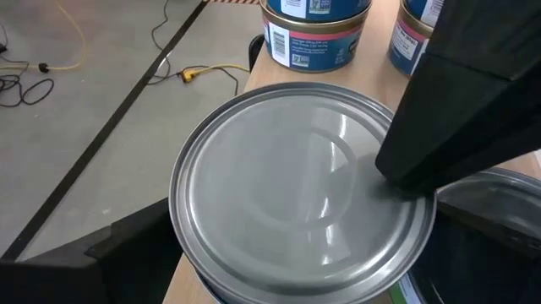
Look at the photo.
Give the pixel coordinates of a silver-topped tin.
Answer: x=295, y=194
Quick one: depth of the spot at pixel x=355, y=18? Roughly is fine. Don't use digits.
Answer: nineteen centimetres
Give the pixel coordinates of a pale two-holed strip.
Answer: not in view
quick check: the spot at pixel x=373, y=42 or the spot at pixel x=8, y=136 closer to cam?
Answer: the spot at pixel x=373, y=42
